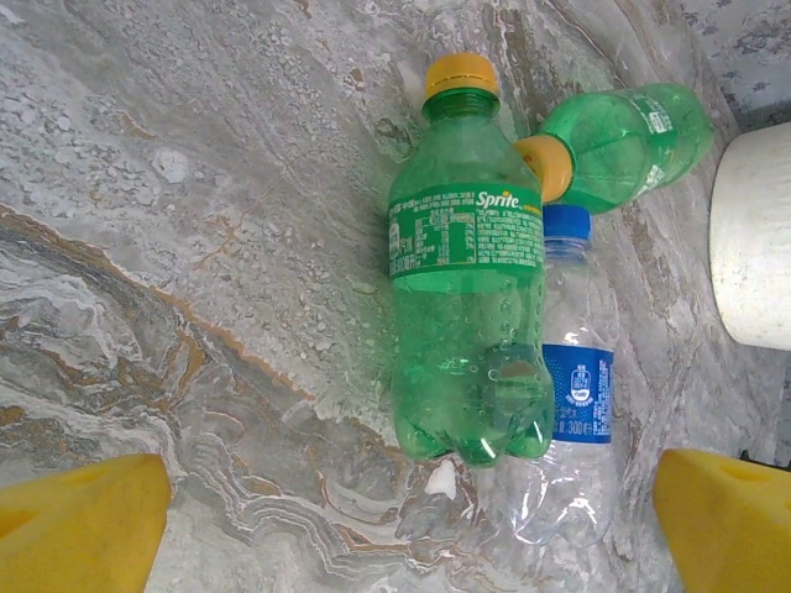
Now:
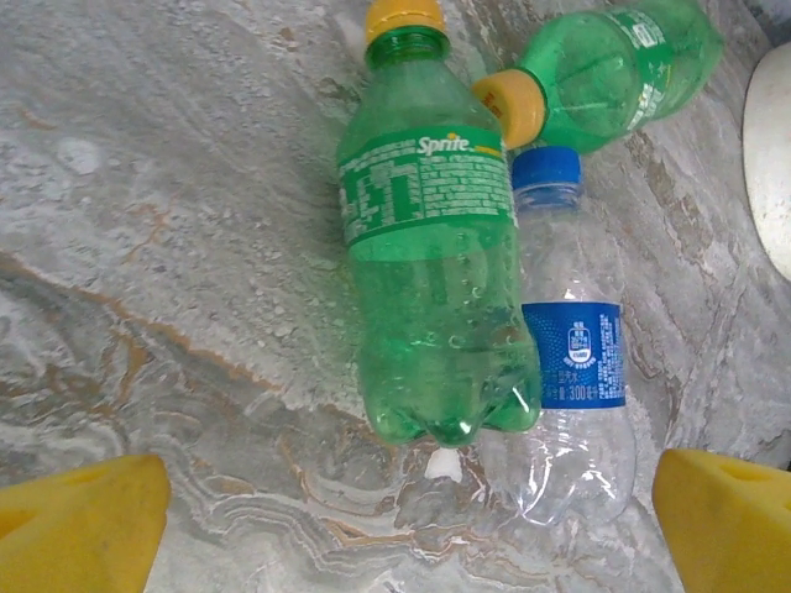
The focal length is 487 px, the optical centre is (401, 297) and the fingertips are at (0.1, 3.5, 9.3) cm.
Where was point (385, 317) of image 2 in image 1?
[427, 345]
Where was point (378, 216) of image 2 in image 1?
[434, 255]
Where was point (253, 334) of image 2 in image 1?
[298, 346]
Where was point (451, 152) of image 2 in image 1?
[504, 208]
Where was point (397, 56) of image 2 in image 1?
[455, 111]
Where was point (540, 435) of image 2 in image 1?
[539, 463]
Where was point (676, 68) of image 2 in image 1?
[677, 152]
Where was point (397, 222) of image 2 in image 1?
[451, 263]
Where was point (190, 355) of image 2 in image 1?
[242, 360]
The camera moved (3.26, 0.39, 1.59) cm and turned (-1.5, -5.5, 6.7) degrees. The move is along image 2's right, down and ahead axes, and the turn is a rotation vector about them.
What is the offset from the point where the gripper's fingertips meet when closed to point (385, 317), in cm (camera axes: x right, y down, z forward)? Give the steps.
Match in image 1: (427, 345)
Lens distortion: small
Corrected for the turn = (427, 345) rotated by (1.5, 5.5, -6.7) degrees = (479, 326)
Shift in x = 479 - 385 = 94 px
Pixels from centre = 479 - 401 = 78 px
Depth = (focal length × move right - pixels from centre × move ahead) / shift = (487 × 3.26 - 78 × 1.59) / 94 = (1587.62 - 124.02) / 94 = 1463.6 / 94 = 15.6 cm
Right of the camera = (x - centre x) × depth / focal length = (385 - 401) × 15.6 / 487 = -0.5 cm
Down from the camera = (y - centre y) × depth / focal length = (317 - 297) × 15.6 / 487 = 0.6 cm
Offset = (right, down, depth) - fingertips = (-0.5, 0.6, 15.6) - (0.1, 3.5, 9.3) = (-0.6, -2.9, 6.3) cm
If I closed now, would that point be between the fingertips? no
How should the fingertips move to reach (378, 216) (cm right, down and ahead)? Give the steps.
Match in image 1: (434, 255)
Lens distortion: small
Corrected for the turn = (434, 255) rotated by (1.5, 5.5, -6.7) degrees = (475, 235)
Shift in x = 475 - 378 = 97 px
Pixels from centre = 475 - 401 = 74 px
Depth = (focal length × move right - pixels from centre × move ahead) / shift = (487 × 3.26 - 74 × 1.59) / 97 = (1587.62 - 117.66) / 97 = 1469.96 / 97 = 15.2 cm
Right of the camera = (x - centre x) × depth / focal length = (378 - 401) × 15.2 / 487 = -0.7 cm
Down from the camera = (y - centre y) × depth / focal length = (216 - 297) × 15.2 / 487 = -2.5 cm
Offset = (right, down, depth) - fingertips = (-0.7, -2.5, 15.2) - (0.1, 3.5, 9.3) = (-0.8, -6.0, 5.9) cm
If I closed now, would that point be between the fingertips? no
